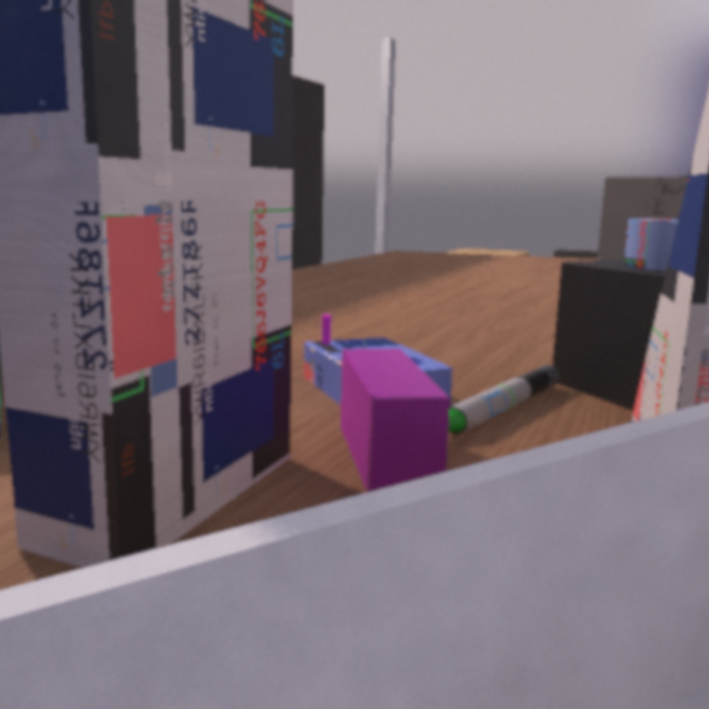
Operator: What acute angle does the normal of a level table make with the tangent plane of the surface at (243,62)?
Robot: about 0 degrees
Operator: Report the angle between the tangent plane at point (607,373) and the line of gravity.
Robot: about 0 degrees
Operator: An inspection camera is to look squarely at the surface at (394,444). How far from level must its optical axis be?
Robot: about 0 degrees
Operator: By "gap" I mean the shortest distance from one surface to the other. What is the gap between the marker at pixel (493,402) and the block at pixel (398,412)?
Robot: about 1 cm
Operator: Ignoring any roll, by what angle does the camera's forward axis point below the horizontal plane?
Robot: about 13 degrees
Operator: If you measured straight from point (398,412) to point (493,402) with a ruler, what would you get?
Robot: about 11 cm
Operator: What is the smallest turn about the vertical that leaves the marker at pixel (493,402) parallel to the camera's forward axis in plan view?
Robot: about 36 degrees
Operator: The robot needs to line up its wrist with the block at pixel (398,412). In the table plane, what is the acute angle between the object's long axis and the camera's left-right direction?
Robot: about 81 degrees
